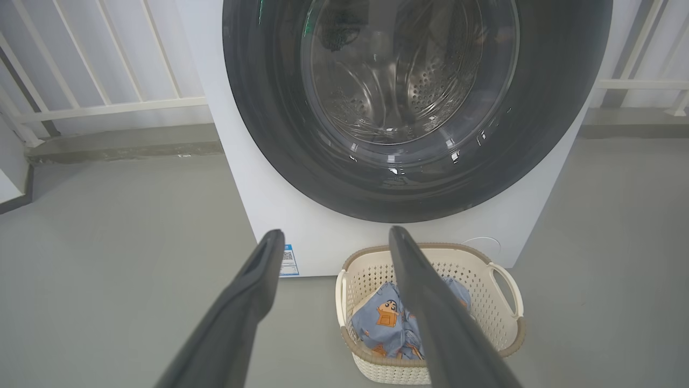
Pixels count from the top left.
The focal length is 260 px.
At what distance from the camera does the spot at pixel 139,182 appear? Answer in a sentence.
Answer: The distance from the camera to the spot at pixel 139,182 is 40.1 inches.
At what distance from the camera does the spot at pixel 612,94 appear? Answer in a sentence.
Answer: The distance from the camera to the spot at pixel 612,94 is 46.7 inches.
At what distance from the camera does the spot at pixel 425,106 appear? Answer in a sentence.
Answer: The distance from the camera to the spot at pixel 425,106 is 17.2 inches.
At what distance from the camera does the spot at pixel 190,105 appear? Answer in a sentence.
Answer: The distance from the camera to the spot at pixel 190,105 is 44.0 inches.
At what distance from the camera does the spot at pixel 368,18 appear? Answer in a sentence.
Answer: The distance from the camera to the spot at pixel 368,18 is 14.1 inches.
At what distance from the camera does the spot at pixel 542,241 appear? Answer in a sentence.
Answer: The distance from the camera to the spot at pixel 542,241 is 26.2 inches.
